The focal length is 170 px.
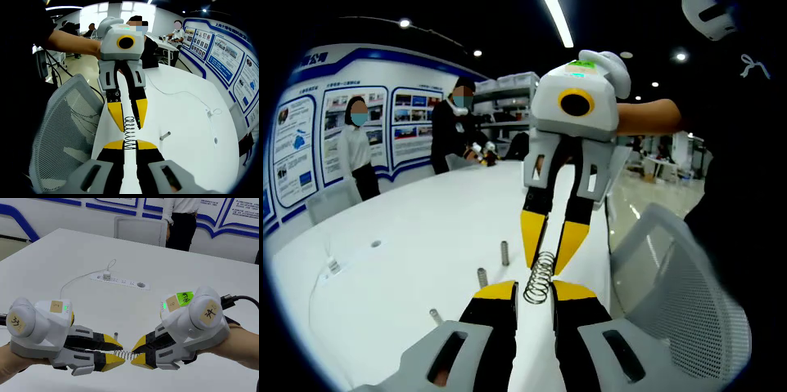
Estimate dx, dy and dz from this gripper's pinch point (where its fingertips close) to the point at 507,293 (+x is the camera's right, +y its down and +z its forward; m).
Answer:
(-0.016, -0.007, -0.031)

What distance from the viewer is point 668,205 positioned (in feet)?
7.792

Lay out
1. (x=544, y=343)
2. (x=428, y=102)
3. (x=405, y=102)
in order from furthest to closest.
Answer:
(x=428, y=102) > (x=405, y=102) > (x=544, y=343)

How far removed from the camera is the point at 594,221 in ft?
1.791

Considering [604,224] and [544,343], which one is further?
[604,224]

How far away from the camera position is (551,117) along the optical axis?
0.438 feet

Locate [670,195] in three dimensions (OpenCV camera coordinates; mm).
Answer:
(3059, -102, 2891)

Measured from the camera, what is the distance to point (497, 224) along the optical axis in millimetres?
517

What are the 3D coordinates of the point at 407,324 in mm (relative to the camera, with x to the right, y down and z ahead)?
(-199, 201, 172)

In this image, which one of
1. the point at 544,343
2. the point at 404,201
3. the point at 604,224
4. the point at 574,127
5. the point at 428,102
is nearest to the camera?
the point at 574,127

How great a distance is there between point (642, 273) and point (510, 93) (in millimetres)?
2781

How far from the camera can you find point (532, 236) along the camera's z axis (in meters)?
0.137

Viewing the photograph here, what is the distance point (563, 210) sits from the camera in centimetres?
62.8

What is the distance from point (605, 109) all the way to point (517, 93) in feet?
8.968

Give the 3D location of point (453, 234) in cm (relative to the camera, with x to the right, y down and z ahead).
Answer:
(-21.3, 9.7, 44.6)

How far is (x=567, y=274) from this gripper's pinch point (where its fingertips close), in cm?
23.6

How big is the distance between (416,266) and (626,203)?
280.7 centimetres

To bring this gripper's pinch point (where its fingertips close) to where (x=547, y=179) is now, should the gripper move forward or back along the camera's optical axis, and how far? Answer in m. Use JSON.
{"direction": "forward", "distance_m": 0.032}

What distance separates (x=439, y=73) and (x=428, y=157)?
1.409 meters

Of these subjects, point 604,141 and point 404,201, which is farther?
point 404,201

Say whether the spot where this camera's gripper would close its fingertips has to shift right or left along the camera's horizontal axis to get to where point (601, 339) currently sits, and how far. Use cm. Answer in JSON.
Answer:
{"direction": "right", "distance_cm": 2.2}

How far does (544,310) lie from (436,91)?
2.960 m

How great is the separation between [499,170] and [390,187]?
159.2 cm

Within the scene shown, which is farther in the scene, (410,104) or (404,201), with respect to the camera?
(410,104)

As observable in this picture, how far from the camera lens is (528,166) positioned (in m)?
0.153

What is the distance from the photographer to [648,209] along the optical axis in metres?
0.315

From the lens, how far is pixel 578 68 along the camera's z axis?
10.0 cm
